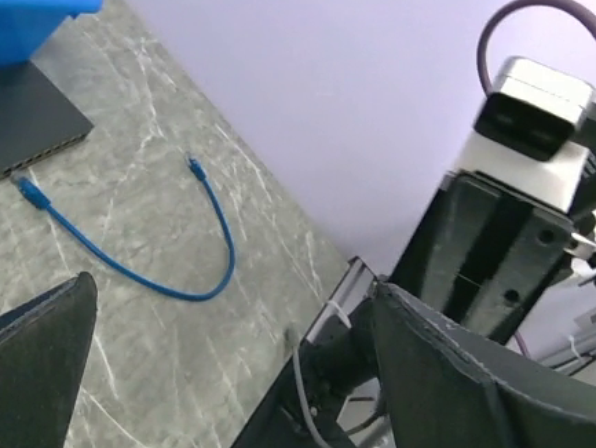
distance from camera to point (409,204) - 84.7 cm
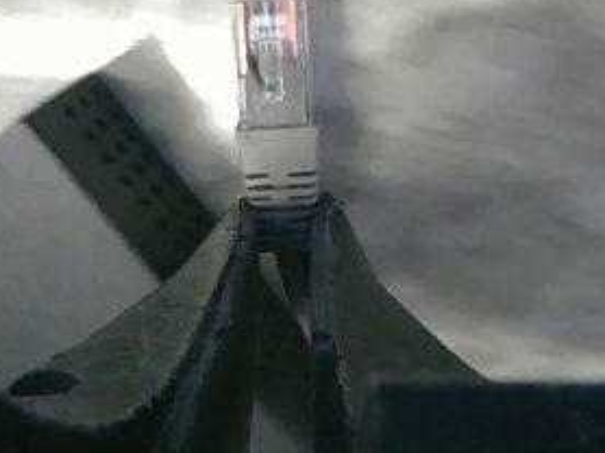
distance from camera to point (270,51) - 13.4 cm
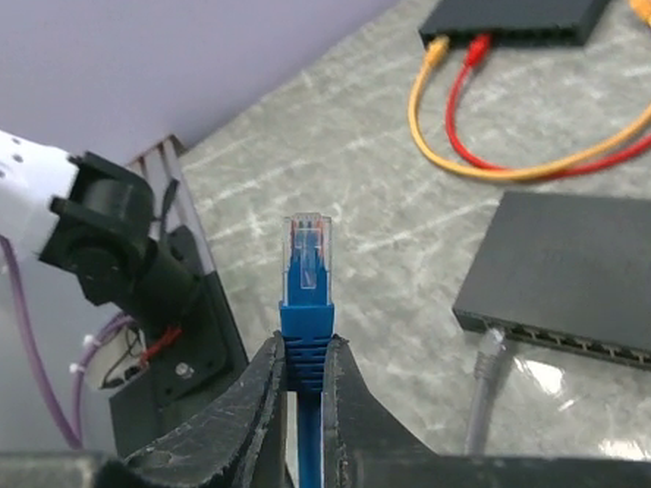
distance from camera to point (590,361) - 32.4 cm
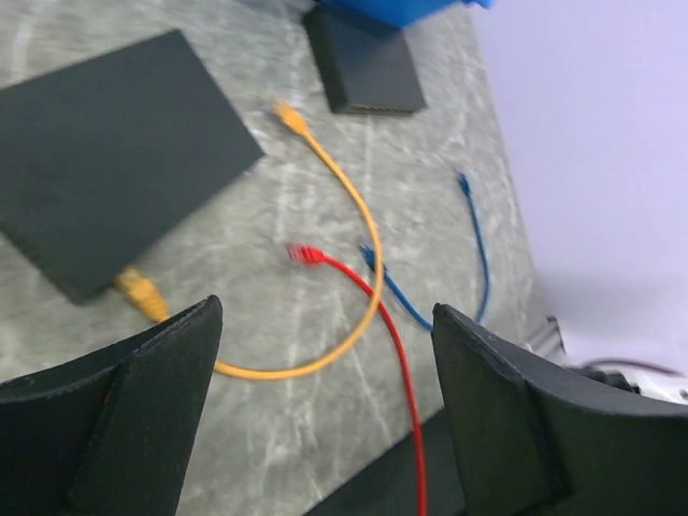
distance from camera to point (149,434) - 9.6 cm
